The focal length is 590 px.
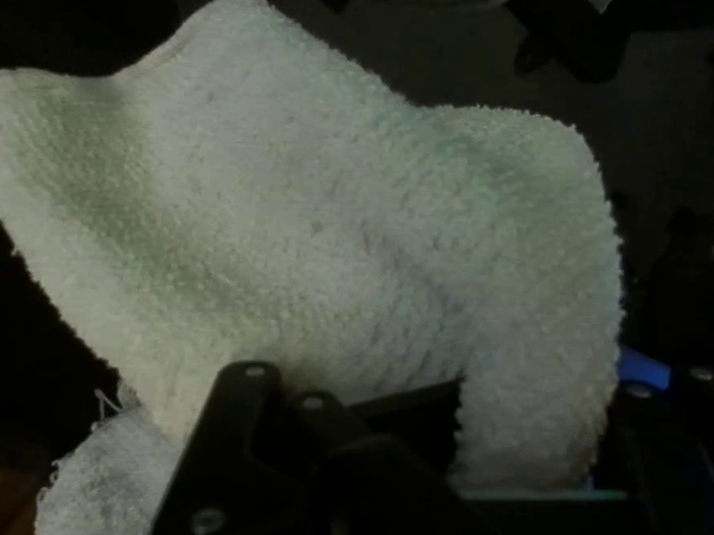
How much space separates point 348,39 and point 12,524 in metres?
1.304

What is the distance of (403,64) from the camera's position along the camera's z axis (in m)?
1.494

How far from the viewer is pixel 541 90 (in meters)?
1.809

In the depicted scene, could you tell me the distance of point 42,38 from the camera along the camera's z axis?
0.837 feet

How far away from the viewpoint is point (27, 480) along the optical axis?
0.263 meters

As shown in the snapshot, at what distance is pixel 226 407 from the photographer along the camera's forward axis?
114 millimetres

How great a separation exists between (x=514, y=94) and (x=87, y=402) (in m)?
1.679

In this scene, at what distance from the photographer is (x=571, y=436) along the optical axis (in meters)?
0.120

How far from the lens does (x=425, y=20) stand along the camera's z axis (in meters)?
1.506

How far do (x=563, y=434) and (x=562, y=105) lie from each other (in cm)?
194.0

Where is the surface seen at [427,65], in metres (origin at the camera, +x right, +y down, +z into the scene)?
(0.181, -0.520, 1.538)

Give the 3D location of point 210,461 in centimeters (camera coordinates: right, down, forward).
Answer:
(-2.4, 3.2, 9.7)

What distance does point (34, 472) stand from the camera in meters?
0.268

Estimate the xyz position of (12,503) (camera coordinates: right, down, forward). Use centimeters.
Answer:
(-15.0, 10.3, 25.8)

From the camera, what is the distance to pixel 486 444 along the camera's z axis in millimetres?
123
